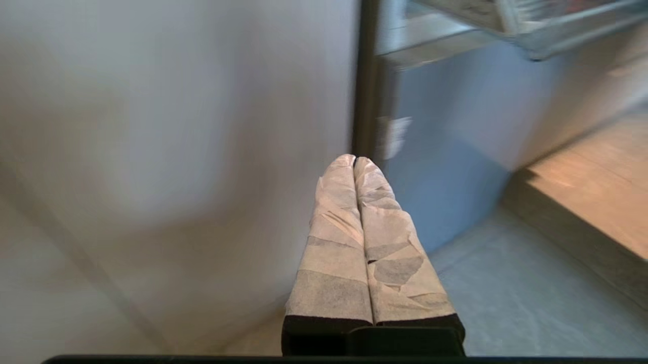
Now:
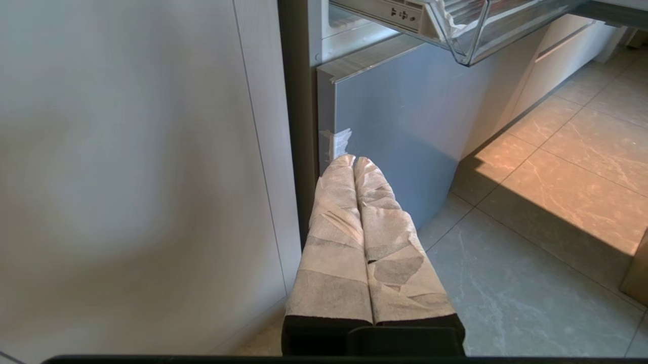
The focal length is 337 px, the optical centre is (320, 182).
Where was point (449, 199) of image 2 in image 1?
[496, 209]
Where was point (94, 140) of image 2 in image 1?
[187, 100]
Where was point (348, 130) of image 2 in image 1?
[407, 118]
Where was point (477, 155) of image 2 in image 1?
[531, 168]
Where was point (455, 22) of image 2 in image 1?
[528, 19]
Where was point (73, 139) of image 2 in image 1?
[172, 97]
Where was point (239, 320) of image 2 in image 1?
[277, 291]
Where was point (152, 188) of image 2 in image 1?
[225, 151]
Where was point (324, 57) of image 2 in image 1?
[390, 47]
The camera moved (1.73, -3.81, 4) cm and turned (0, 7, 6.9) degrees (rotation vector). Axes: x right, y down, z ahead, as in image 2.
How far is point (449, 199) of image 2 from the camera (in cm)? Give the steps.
In image 1: (496, 209)
Lens distortion: small
With the camera's turn undone = (496, 209) rotated by (0, -7, -6.9) degrees = (448, 190)
Disparity in y = 190 − 199 = -9 px, too small to triangulate
Depth ≈ 138.4 cm
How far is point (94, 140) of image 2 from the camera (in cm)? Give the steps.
In image 1: (187, 100)
Lens distortion: small
With the camera's turn undone = (187, 100) rotated by (0, -7, -6.9) degrees = (127, 115)
Disparity in x = 127 − 94 = 33 px
Pixels from centre = 127 − 320 = -193 px
Depth = (focal length × move right − pixels from centre × move ahead) / disparity = (337 × 1.73 − (-193) × 4) / 33 = (583.01 − (-772)) / 33 = 1355.01 / 33 = 41.1 cm
